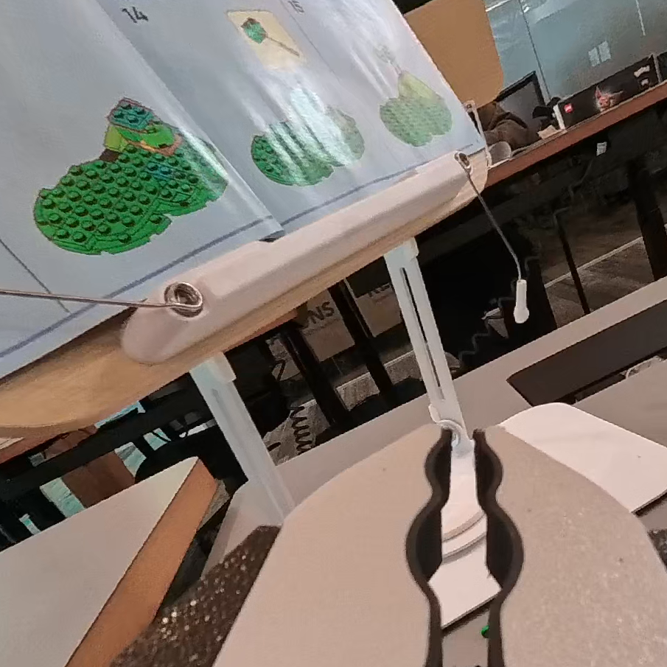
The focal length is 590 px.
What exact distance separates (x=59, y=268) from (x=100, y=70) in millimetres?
77

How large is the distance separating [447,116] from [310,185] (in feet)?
0.459

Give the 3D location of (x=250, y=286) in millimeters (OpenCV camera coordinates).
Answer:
(-26, -13, 224)

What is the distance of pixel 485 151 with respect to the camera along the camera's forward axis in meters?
0.392

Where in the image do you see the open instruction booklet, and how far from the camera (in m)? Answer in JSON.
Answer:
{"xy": [77, 96], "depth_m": 0.237}

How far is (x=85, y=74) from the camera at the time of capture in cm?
24.3

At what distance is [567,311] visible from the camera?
3.108 metres

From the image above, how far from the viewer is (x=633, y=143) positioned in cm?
158.1

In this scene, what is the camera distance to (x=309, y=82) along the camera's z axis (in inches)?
12.58

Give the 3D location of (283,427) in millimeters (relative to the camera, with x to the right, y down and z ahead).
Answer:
(-181, 387, 2391)

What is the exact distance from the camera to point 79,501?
8.857ft

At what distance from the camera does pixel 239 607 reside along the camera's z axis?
79 mm

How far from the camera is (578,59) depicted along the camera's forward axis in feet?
12.108
